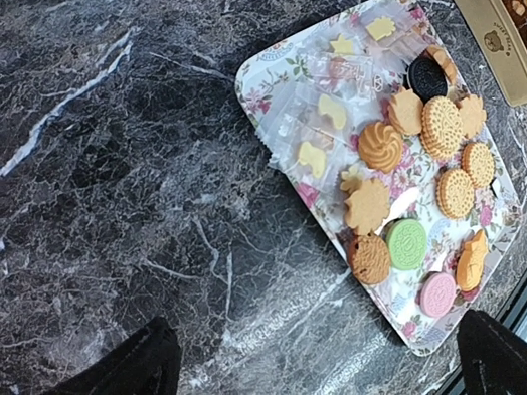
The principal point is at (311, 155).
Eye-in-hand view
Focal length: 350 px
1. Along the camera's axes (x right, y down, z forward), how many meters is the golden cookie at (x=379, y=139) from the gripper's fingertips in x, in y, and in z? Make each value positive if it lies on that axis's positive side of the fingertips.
(0.050, -0.066, 0.173)
